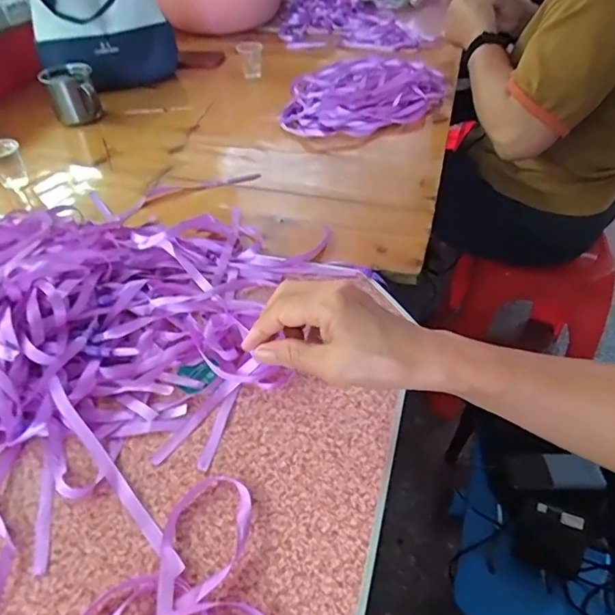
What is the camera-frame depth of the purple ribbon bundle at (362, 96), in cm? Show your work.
Edge pixels: (291, 96), (444, 96)
True span across the view: about 27.0 cm
Span in pixels = 444 - 291 = 153 px
Focal length: about 490 px
Depth = focal length * true span / span in pixels = 490 * 27.0 / 153 = 86.5 cm
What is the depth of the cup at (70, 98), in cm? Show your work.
Edge pixels: (62, 64), (78, 125)
True span across the view: about 10.9 cm
Span in pixels = sqrt((78 - 62)^2 + (125 - 64)^2) = 63 px
Depth = focal length * true span / span in pixels = 490 * 10.9 / 63 = 84.8 cm
